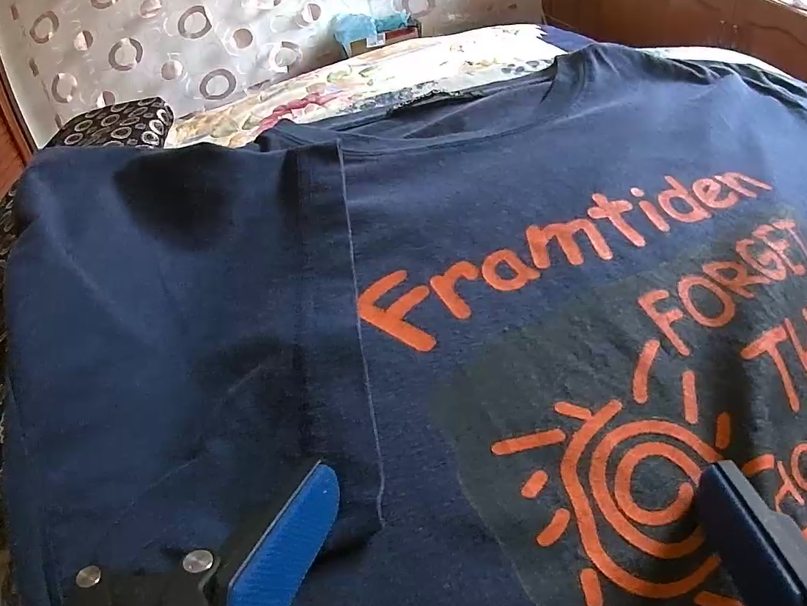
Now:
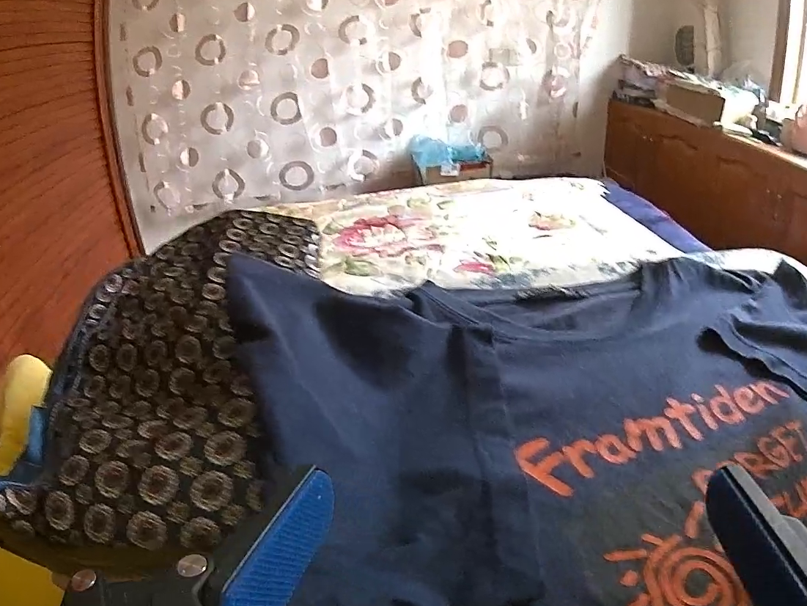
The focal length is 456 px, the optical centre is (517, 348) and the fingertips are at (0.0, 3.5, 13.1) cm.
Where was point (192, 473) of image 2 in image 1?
out of view
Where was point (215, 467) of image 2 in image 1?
out of view
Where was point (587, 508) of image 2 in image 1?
[461, 367]
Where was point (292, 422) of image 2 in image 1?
[48, 318]
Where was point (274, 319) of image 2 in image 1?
[53, 201]
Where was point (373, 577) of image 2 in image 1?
[151, 513]
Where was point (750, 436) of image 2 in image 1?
[722, 239]
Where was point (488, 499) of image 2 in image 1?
[302, 371]
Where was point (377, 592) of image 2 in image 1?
[153, 536]
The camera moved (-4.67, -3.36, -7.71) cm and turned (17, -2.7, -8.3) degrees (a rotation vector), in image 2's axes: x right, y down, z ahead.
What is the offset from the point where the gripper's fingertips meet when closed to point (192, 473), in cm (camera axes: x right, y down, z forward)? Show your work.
In image 1: out of view, so can't triangulate
Depth ~ 13.1 cm
Right of the camera ~ -11.9 cm
Down from the camera ~ 4.6 cm
Offset = (right, down, depth) - fingertips = (-11.9, 4.6, 13.1) - (0.0, 3.5, 13.1) = (-11.9, 1.1, 0.0) cm
Between the fingers? no
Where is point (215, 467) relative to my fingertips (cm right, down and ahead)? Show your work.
In image 1: out of view, so can't triangulate
Depth ~ 13.6 cm
Right of the camera ~ -11.0 cm
Down from the camera ~ 4.4 cm
Offset = (right, down, depth) - fingertips = (-11.0, 4.4, 13.6) - (0.0, 3.5, 13.1) = (-11.0, 0.9, 0.5) cm
Between the fingers? no
